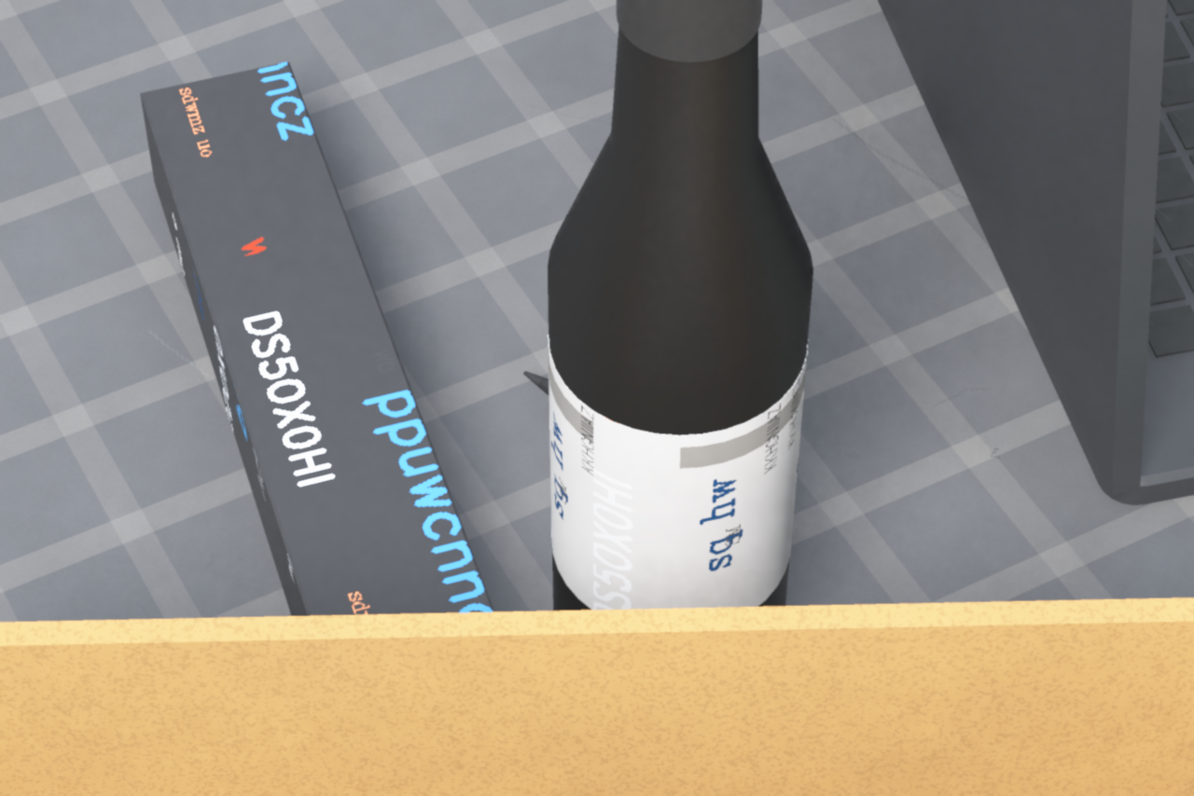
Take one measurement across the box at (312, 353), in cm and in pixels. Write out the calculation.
Physical span ≈ 5.0 cm
Edge pixels: (220, 389), (387, 326)
Span in pixels = √((387 - 220)² + (389 - 326)²) = 178 px
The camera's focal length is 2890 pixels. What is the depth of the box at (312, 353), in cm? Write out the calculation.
Distance from the camera = focal length · physical span / span in pixels = 2890 · 5.0 / 178 = 81.2 cm
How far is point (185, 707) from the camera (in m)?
0.623
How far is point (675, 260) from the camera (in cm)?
61.9
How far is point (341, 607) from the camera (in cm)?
71.3
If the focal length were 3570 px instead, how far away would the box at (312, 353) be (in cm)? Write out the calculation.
Distance from the camera = focal length · physical span / span in pixels = 3570 · 5.0 / 178 = 100.3 cm
